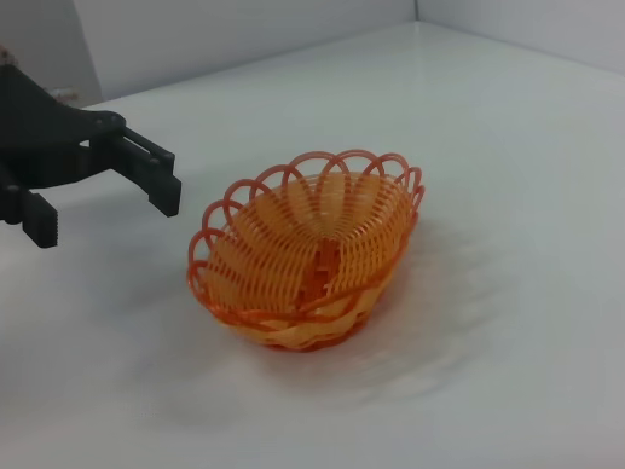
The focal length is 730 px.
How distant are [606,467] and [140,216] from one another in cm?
37.0

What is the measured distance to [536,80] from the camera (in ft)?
2.193

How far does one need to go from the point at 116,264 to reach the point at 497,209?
24.8cm

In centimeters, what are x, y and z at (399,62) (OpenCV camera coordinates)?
(9.3, -18.4, 78.8)

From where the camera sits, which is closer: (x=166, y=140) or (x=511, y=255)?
(x=511, y=255)

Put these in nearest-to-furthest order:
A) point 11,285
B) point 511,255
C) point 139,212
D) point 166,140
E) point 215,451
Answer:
point 215,451 < point 511,255 < point 11,285 < point 139,212 < point 166,140

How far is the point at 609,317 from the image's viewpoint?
0.350 m

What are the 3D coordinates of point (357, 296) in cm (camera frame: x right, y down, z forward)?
(2.1, 3.0, 35.0)

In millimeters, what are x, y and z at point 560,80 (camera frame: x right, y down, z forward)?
(221, -137, 659)

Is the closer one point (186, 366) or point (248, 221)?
point (186, 366)

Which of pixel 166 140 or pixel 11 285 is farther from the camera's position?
pixel 166 140

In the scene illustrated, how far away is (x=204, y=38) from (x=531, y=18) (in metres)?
0.365

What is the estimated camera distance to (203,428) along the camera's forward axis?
1.071ft

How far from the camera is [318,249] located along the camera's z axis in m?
0.431

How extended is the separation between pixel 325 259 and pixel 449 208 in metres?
0.102

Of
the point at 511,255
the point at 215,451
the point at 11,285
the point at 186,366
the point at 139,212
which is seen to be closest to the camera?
the point at 215,451

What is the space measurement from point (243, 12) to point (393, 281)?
0.552 m

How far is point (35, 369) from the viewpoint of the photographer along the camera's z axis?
1.275 feet

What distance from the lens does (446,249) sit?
42.9 centimetres

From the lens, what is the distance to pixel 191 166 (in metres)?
0.615

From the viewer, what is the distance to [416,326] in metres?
0.367

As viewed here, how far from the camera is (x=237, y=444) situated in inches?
12.38

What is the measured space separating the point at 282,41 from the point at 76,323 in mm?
558
